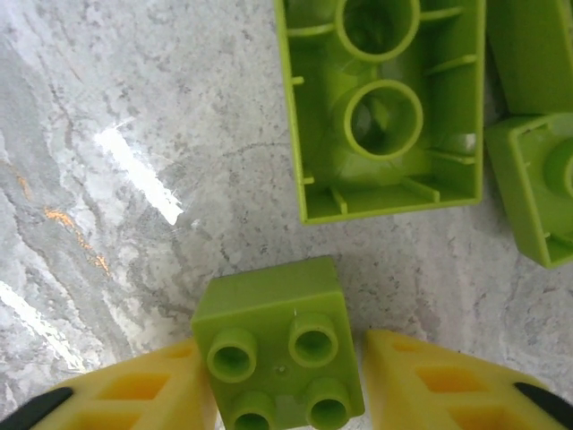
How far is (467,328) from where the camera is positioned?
0.093 m

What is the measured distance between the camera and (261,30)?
7.3 cm

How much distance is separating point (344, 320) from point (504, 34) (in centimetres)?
6.5

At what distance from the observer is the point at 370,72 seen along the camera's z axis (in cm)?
7.0

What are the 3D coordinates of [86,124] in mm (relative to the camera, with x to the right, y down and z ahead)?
(-45, -21, 78)

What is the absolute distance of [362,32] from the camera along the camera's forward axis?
0.070 m

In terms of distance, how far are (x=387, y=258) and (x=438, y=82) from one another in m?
0.042

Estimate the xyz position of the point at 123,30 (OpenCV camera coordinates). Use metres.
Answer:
(-0.035, -0.039, 0.073)

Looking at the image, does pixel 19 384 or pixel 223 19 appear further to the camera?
pixel 19 384

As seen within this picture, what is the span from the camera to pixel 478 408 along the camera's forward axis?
0.189 ft

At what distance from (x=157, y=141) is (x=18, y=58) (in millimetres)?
33

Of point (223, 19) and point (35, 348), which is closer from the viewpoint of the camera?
point (223, 19)

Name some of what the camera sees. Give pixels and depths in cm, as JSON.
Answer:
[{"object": "upturned green brick", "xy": [385, 107], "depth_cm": 7.2}, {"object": "small green brick", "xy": [273, 313], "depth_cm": 7.0}]

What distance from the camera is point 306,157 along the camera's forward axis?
7.9 cm

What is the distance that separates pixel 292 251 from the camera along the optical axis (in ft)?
0.284

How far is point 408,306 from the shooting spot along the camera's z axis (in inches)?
3.58

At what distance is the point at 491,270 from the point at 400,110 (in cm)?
5.2

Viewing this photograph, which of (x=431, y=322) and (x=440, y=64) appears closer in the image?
(x=440, y=64)
